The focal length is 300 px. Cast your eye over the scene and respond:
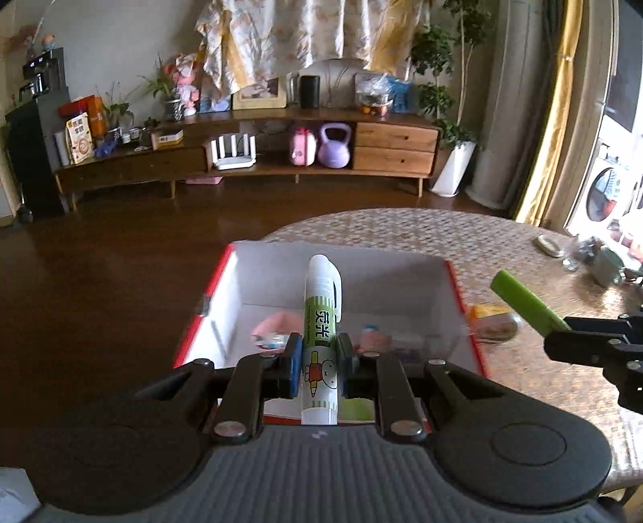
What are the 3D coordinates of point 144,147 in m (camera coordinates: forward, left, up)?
(1.481, 1.039, 0.721)

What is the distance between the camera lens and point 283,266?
384 mm

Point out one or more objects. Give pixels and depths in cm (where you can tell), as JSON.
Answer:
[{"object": "green marker", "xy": [522, 301], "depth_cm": 15.5}, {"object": "red box", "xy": [465, 309]}, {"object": "mug", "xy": [607, 267]}, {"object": "white glue stick", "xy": [321, 330], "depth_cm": 15.5}]

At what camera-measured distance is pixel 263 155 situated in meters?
1.83

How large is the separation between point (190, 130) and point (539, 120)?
209.4cm

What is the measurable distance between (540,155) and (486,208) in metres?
0.56

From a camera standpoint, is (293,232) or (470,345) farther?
(293,232)

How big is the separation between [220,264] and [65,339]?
1.15 m

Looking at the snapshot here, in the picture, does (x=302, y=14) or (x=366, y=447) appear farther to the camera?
(x=302, y=14)

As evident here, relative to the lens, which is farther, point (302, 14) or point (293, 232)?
point (302, 14)

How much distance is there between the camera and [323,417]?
119 mm

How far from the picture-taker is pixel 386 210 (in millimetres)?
664

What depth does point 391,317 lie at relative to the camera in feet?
1.37

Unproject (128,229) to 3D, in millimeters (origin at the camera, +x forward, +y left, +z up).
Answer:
(1479, 1090, 222)

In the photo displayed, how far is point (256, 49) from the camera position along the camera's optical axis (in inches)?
54.57

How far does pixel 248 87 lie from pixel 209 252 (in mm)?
1056

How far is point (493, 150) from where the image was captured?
63.41 inches

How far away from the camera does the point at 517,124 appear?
1.41m
